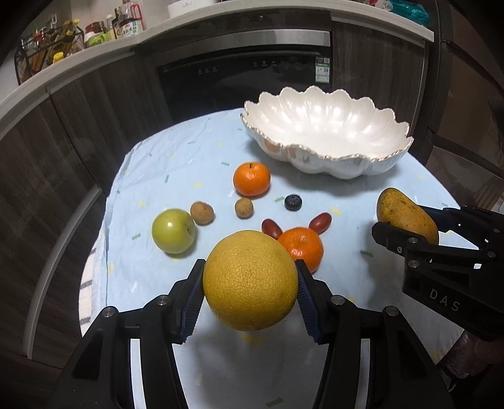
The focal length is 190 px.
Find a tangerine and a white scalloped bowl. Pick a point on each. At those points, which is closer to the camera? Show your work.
Tangerine: at (251, 178), depth ~ 22.6 cm
White scalloped bowl: at (335, 134), depth ~ 32.0 cm
Comparison: 22.6 < 32.0
Closer to the camera: tangerine
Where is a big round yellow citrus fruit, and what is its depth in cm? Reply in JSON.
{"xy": [249, 273], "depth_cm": 8.5}
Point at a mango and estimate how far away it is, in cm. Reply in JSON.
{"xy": [396, 209], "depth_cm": 12.3}
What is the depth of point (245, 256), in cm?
9.0
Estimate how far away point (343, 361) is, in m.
0.041
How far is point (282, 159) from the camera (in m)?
0.247
